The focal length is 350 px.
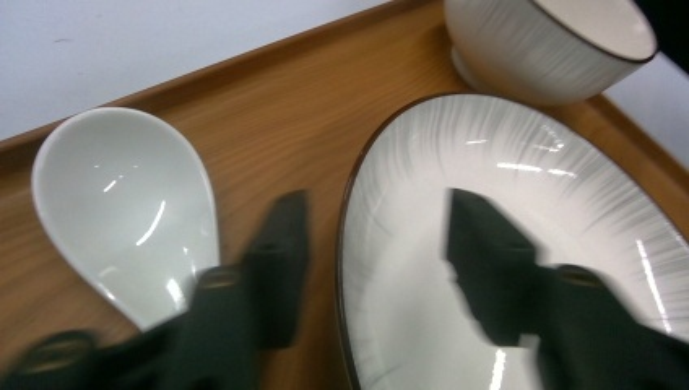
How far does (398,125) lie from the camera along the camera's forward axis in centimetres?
14.1

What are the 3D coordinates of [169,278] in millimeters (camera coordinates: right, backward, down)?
(-50, -99, 24)

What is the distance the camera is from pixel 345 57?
0.19m

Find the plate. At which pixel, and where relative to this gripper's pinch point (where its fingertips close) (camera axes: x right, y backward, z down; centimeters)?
(506, 163), offset (7.1, -6.3, -2.3)

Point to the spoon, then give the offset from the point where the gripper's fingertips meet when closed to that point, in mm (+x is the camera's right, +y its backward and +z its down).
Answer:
(122, 195), offset (-74, 11, -7)

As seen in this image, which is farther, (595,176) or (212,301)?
(595,176)

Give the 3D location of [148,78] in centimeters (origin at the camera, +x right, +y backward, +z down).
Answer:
(-8.1, -14.4, -4.8)

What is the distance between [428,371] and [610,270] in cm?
11.4

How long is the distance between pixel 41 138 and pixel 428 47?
201 millimetres

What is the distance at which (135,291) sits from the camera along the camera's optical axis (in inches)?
3.74

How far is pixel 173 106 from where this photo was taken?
5.23 inches

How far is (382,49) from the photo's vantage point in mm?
204

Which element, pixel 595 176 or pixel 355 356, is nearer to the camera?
pixel 355 356

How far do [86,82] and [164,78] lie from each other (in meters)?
0.03

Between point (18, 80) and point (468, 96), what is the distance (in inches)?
6.85

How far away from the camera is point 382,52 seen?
7.95 inches

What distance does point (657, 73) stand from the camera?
35.6 cm

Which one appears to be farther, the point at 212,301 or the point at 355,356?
the point at 355,356

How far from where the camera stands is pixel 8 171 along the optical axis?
102 millimetres
